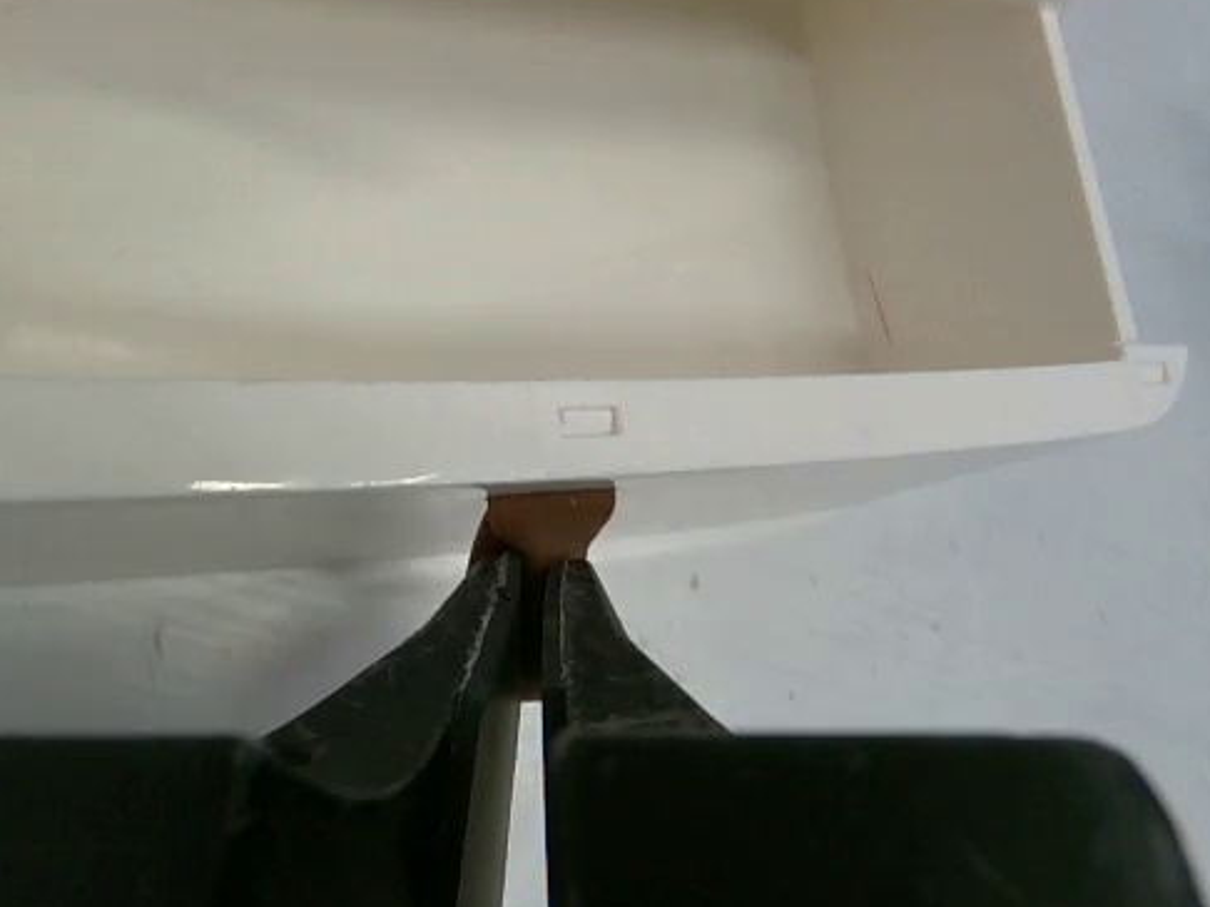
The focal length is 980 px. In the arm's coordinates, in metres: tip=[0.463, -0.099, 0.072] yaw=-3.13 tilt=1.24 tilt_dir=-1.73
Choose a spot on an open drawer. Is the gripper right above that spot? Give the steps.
Open drawer: at (842, 397)
Where the gripper would land: (428, 626)
Offset right in the picture ~ 0.041 m
Offset up in the picture ~ 0.029 m
Picture right, in the arm's axes = (cos(yaw), sin(yaw)) = (cos(-3.13), sin(-3.13)) = (-1.000, -0.012)
Picture up, in the arm's axes = (-sin(yaw), cos(yaw)) = (0.012, -1.000)
Move = offset right * picture right + offset up * picture up = 0.041 * (-1.000, -0.012) + 0.029 * (0.012, -1.000) = (-0.041, -0.029) m
Goal = tip + move = (0.463, -0.099) + (-0.041, -0.029) = (0.422, -0.128) m
Distance to move = sqrt((-0.041)**2 + (-0.029)**2) = 0.050 m
Lined up (within 0.02 m)? 0.050 >= 0.02, so no
